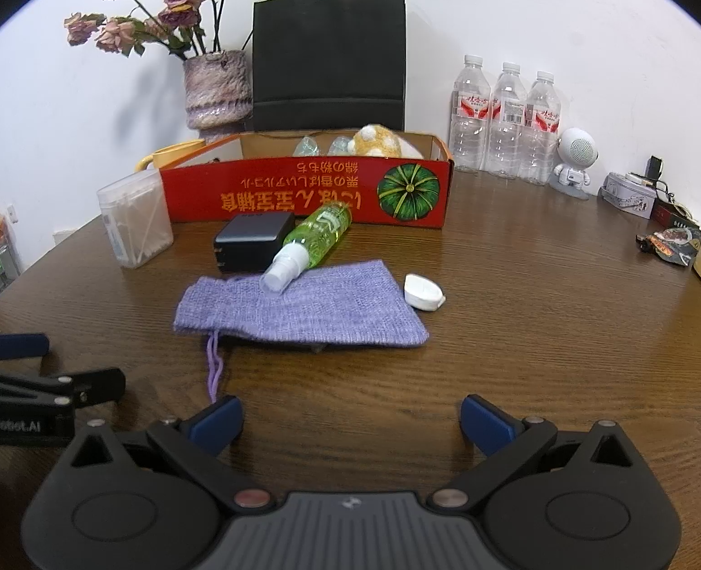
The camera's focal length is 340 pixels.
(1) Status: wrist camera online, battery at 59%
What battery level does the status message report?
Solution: 59%
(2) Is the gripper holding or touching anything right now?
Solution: No, its jaws are open with nothing between them.
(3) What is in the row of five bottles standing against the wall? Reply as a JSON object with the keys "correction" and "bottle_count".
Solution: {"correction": "There are three clear plastic bottles by the wall, not five, and it isn't clear whether they hold anything.", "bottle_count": 3}
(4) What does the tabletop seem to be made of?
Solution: It seems to be made of dark brown wood, or something with a wood-grain finish.
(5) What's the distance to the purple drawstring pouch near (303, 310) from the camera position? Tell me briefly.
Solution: About 191 mm.
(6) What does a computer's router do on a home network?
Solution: It passes data between the devices on the home network and the internet.
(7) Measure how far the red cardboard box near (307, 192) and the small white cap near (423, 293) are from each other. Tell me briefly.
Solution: Around 172 mm.
